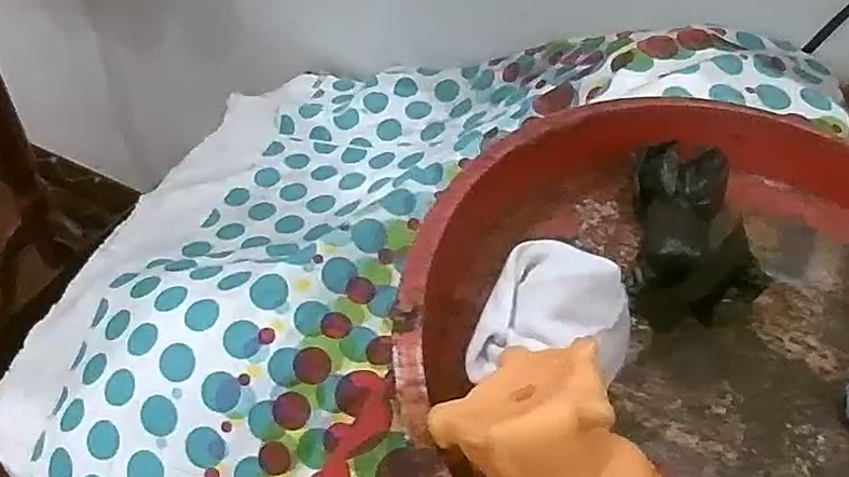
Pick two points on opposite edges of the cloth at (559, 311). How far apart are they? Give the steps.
Actual size ≈ 5.0 cm
Opposite edges: (483, 311), (628, 311)
Size in pixels = 628 − 483 = 145 px
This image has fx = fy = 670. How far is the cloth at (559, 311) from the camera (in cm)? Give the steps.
Depth = focal length × actual size / size in pixels = 670 × 5.0 / 145 = 23.1 cm
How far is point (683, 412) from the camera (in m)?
0.246
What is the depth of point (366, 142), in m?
0.580
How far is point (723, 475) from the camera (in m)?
0.229
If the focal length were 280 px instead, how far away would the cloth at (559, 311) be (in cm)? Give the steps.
Depth = focal length × actual size / size in pixels = 280 × 5.0 / 145 = 9.7 cm
